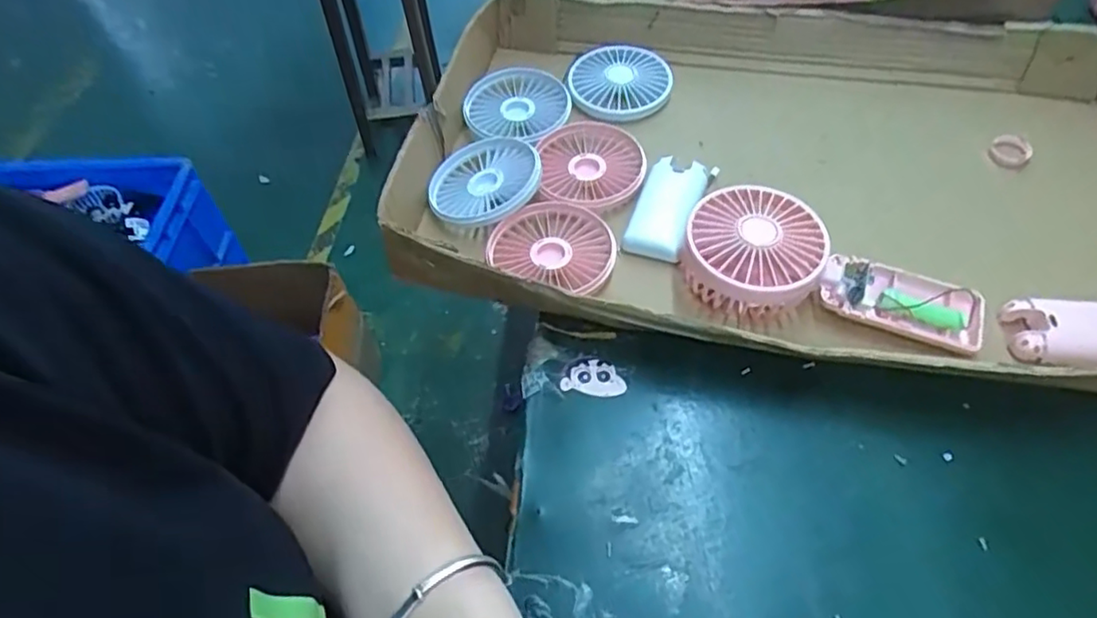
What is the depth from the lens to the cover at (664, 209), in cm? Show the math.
Opposite edges: (696, 161), (651, 258)
Physical size across the line of sight ≈ 7.9 cm
Size in the image = √((696 − 651)² + (258 − 161)²) = 107 px
Focal length ≈ 640 px
Distance = focal length × physical size / size in the image = 640 × 7.9 / 107 = 47.3 cm
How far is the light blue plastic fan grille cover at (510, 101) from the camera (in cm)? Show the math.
Opposite edges: (462, 105), (572, 105)
Physical size across the line of sight ≈ 9.2 cm
Size in the image = 572 − 462 = 110 px
Distance = focal length × physical size / size in the image = 640 × 9.2 / 110 = 53.5 cm
